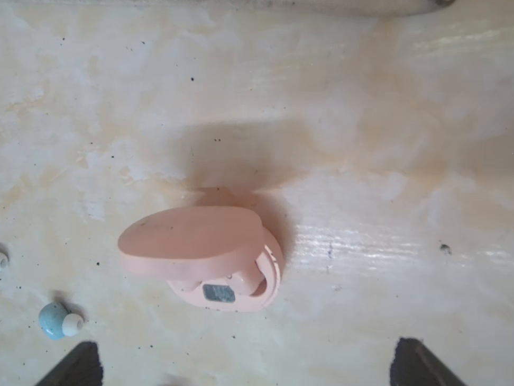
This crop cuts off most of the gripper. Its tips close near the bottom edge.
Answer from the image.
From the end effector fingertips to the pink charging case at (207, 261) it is three centimetres.
